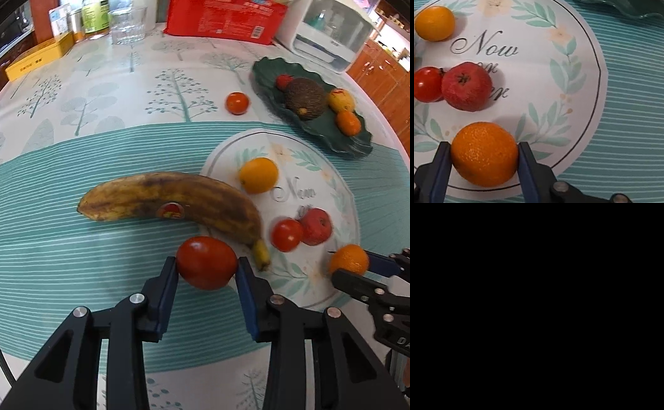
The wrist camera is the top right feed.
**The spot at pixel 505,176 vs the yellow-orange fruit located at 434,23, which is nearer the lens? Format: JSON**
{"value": "spot at pixel 505,176"}

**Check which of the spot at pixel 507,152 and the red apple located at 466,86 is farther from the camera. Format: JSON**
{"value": "red apple located at 466,86"}

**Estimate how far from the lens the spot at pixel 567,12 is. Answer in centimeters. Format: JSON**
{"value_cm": 17.7}

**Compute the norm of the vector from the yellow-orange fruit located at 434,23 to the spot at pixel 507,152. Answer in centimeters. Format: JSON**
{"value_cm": 11.8}

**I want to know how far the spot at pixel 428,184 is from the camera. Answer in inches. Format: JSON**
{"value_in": 2.7}

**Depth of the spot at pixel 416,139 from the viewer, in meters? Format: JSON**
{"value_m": 0.137}

